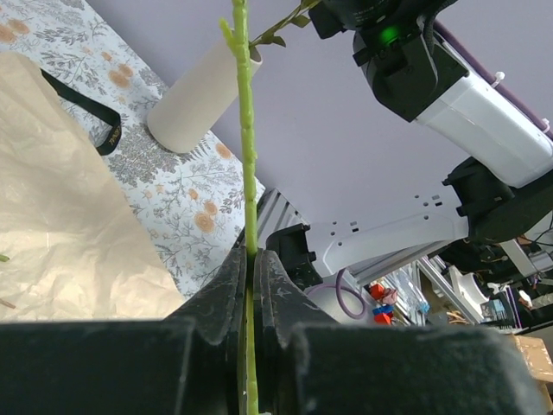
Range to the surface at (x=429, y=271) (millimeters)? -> Roughly 1223 millimeters.
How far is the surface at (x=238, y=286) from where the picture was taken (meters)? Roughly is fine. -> I'd say 0.10 meters.
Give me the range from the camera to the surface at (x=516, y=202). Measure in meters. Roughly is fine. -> About 0.41 meters from the camera.
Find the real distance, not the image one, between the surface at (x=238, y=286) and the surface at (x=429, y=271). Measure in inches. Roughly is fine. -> It comes to 49 inches.
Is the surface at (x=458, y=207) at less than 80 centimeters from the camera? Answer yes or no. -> Yes.
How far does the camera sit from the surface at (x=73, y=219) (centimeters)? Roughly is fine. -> The surface at (x=73, y=219) sits about 44 centimeters away.
